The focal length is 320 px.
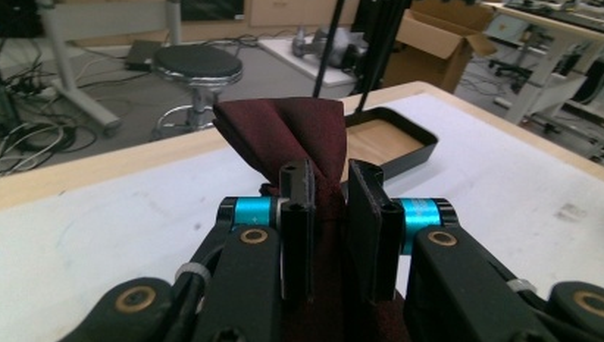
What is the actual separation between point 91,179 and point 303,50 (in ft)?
7.76

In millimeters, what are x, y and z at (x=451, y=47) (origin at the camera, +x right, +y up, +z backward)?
(819, 675, -1744)

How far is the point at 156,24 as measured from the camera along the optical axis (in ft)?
5.58

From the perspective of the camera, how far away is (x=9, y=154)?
1.16 m

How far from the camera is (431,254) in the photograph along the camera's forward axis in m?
0.06

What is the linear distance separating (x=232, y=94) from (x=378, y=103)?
58.38 inches

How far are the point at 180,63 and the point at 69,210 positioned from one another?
3.046ft

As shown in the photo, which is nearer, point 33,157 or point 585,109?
point 33,157

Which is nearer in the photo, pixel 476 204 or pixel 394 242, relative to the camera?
pixel 394 242

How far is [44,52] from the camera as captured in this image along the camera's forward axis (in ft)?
6.16

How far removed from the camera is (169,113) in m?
1.35

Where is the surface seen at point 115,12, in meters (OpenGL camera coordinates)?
(-0.895, 0.761, -1.508)

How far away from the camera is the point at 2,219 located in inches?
9.52

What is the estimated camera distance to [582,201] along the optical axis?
1.332 ft

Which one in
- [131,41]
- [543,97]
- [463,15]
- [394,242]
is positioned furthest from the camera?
[131,41]

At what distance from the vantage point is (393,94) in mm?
625

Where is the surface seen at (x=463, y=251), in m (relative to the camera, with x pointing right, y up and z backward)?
(0.033, -0.016, -0.064)

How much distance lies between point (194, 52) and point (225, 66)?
157 mm

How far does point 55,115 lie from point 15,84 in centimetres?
25.6

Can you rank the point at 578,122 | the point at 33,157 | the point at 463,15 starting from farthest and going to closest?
1. the point at 578,122
2. the point at 463,15
3. the point at 33,157

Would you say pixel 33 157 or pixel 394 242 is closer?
pixel 394 242

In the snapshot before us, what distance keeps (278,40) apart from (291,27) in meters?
0.31

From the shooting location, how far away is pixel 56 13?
1.32m
